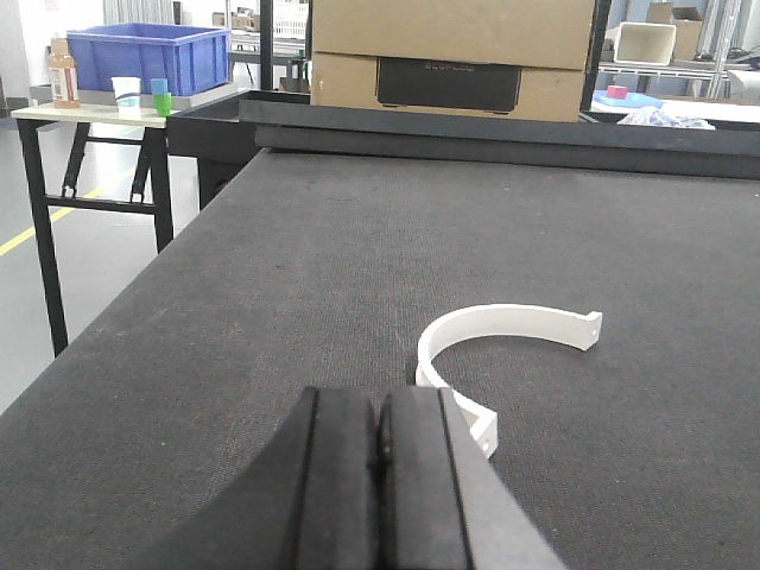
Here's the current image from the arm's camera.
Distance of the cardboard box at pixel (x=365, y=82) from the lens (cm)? 97.5 cm.
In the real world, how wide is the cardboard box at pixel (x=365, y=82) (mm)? 81 mm.
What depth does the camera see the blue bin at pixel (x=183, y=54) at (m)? 1.519 m.
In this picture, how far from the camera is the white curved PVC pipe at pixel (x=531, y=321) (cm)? 45.3 cm.
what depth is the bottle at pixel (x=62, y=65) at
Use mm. 1408 mm.
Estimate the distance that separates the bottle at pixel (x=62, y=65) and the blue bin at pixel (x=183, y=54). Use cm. 28.5 cm.
